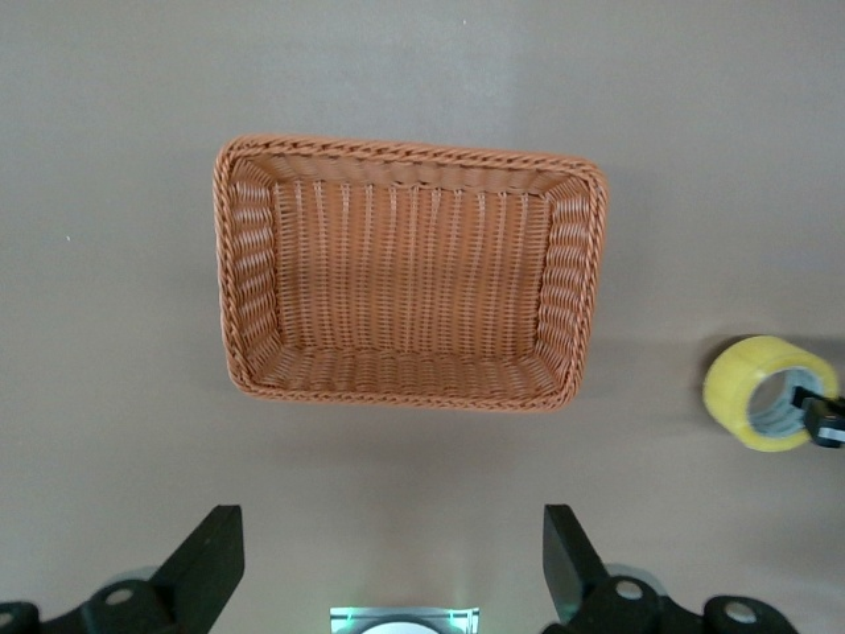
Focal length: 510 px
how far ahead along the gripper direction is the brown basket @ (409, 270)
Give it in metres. 0.365 metres forward.
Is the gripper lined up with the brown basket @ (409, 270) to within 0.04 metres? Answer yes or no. no
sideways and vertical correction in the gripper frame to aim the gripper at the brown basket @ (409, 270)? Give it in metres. 0.007 metres left, 0.084 metres up.
